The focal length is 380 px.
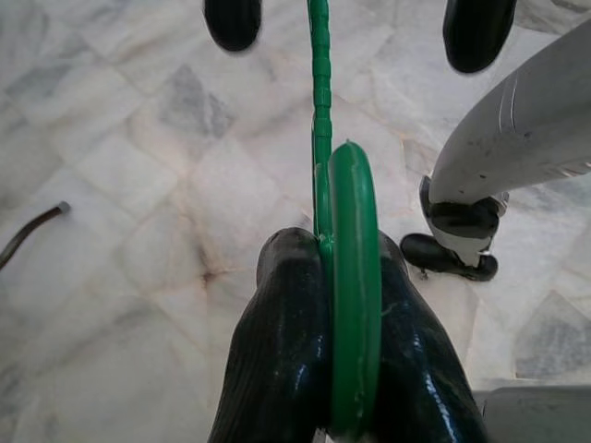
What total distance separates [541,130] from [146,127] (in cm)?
90.7

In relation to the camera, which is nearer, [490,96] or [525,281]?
[490,96]

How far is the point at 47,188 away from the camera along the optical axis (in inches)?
37.13

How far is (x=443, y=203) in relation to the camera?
17.07 inches

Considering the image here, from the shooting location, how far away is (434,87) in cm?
90.4

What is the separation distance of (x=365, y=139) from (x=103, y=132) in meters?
0.67

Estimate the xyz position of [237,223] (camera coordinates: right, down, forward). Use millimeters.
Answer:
(-138, 8, 848)

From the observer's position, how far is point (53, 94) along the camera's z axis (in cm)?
102.1

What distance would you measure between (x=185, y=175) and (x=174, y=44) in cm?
40.0

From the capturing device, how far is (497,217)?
43.1 cm

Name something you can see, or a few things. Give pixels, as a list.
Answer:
- green wire (353, 305)

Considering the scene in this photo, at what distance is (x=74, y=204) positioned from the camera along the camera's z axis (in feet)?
3.03

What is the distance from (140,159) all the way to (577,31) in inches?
35.42

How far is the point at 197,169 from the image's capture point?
903 mm

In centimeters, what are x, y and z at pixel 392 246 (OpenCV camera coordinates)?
(2.0, 0.6, 7.8)

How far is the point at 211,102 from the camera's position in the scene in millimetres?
953

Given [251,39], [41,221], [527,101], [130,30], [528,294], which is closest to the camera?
[251,39]

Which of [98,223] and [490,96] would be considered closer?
[490,96]
